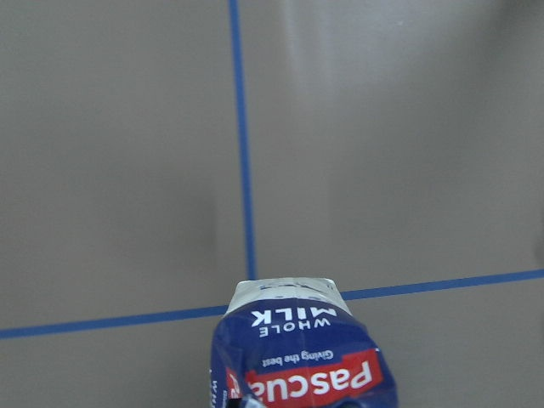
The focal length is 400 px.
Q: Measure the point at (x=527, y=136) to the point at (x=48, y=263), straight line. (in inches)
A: 22.1 in
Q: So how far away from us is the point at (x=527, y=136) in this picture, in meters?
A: 0.472 m
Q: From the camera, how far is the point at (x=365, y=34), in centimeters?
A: 45.3 cm
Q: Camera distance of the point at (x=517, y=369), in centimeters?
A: 46.4 cm
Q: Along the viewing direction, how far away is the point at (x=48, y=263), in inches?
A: 16.1 in
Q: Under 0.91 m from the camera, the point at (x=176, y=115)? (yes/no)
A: yes
